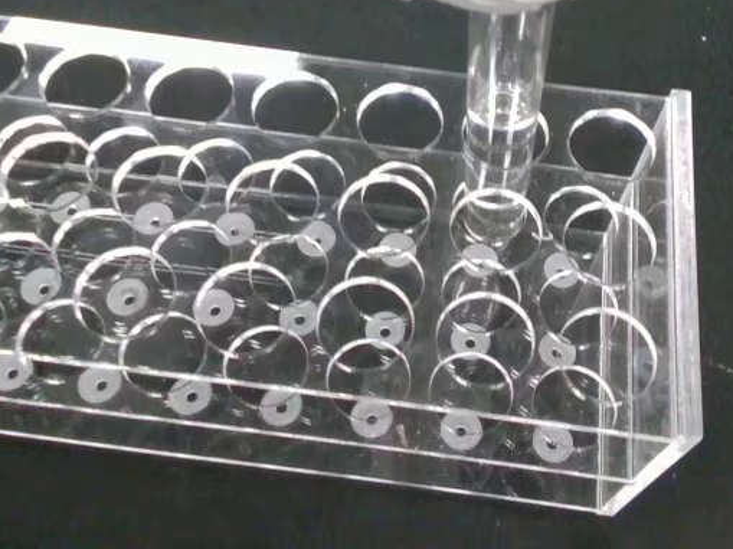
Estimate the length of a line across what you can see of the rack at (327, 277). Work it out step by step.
Actual size ≈ 10.5 cm
Edges: (307, 472), (352, 63)
Apparent size = √((352 − 307)² + (472 − 63)²) = 411 px
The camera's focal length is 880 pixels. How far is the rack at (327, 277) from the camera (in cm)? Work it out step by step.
Depth = focal length × actual size / apparent size = 880 × 10.5 / 411 = 22.5 cm
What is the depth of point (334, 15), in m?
0.300
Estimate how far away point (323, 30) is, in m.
0.297
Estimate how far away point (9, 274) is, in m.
0.245
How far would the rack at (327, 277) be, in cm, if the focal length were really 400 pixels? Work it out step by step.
Depth = focal length × actual size / apparent size = 400 × 10.5 / 411 = 10.2 cm
